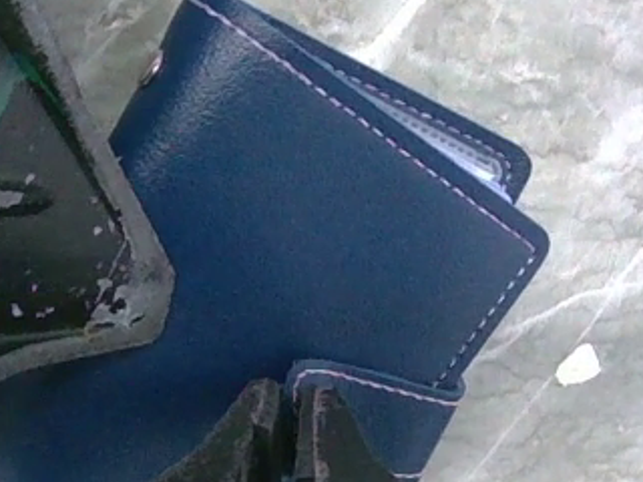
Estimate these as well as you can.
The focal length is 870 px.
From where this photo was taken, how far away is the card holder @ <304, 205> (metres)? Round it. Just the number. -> 0.15
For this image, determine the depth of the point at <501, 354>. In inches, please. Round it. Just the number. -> 7
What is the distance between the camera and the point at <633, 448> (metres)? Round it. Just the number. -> 0.20
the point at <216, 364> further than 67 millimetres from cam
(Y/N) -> Y
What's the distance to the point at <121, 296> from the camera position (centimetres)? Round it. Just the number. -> 13
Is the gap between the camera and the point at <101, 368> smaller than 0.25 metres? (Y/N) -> Y
